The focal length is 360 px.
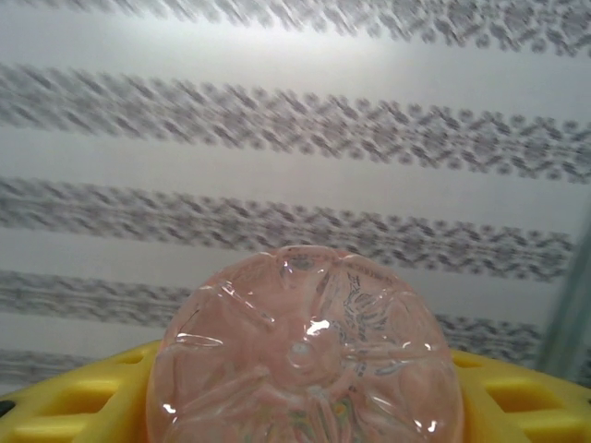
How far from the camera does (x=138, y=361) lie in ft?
0.264

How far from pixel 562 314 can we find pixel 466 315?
12.1 cm

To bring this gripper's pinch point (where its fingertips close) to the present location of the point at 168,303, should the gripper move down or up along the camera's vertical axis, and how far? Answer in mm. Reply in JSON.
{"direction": "down", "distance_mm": 75}

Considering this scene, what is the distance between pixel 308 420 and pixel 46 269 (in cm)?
56.0

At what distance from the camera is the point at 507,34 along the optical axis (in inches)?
15.30

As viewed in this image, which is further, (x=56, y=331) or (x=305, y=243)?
(x=56, y=331)

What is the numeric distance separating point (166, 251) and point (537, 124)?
0.483 meters

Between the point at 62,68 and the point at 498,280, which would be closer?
the point at 62,68

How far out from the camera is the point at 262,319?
0.077 m

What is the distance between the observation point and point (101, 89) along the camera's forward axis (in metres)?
0.423

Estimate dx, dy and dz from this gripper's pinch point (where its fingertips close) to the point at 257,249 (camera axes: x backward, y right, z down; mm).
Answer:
(-387, -51, -3)

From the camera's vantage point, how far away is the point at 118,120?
0.433 meters

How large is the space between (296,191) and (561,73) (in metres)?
0.324

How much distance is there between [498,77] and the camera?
403 millimetres

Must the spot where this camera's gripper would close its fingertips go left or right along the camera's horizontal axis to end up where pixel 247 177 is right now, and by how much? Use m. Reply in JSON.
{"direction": "left", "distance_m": 0.060}

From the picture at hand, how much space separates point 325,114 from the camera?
0.423 metres

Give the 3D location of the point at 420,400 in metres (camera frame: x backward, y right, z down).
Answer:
(-0.067, 0.023, 0.033)

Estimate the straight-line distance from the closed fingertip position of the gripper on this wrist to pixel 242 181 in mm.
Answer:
376

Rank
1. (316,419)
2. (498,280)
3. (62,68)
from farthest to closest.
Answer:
(498,280), (62,68), (316,419)

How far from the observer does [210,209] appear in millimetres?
465

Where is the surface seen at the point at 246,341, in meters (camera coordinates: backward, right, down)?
(-0.073, -0.010, 0.024)

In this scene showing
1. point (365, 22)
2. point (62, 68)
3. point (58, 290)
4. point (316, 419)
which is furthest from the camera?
point (58, 290)

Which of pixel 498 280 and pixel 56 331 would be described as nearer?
pixel 498 280

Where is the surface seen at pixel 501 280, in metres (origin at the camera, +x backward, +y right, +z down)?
(-0.479, 0.274, 0.073)

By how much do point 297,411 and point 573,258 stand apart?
53.4cm

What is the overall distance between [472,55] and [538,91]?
0.087 metres

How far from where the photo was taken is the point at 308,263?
87 millimetres
